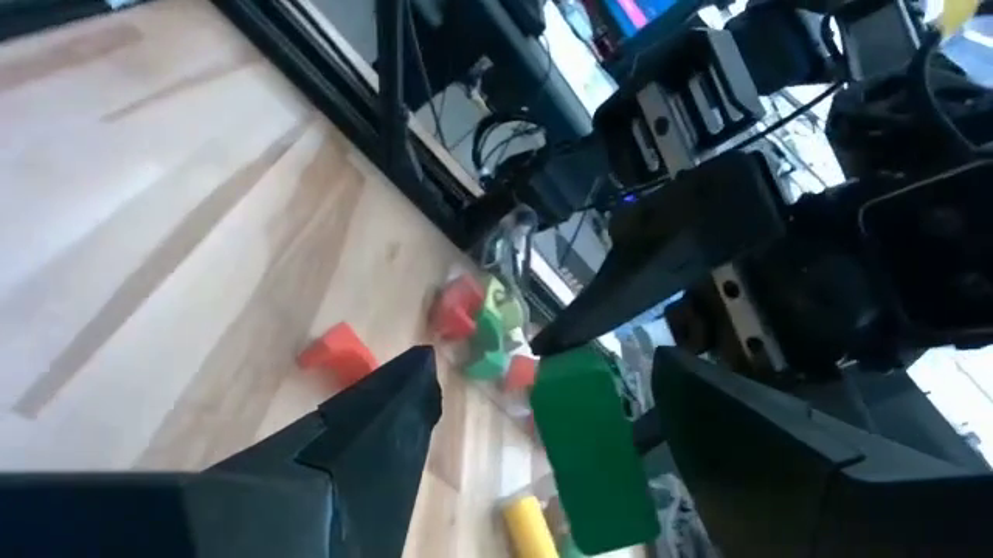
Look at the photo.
<question>tcp to the red block located at [339, 354] along the approach axis, how far
Roughly is fine.</question>
<answer>around 8 inches</answer>
<question>From fingertips to the green block located at [581, 420], what's the distance? Roughly is fine.</question>
<answer>around 1 inch</answer>
<question>Say whether the arm needs to shift left or right to align with the red block located at [339, 354].</question>
<answer>left</answer>
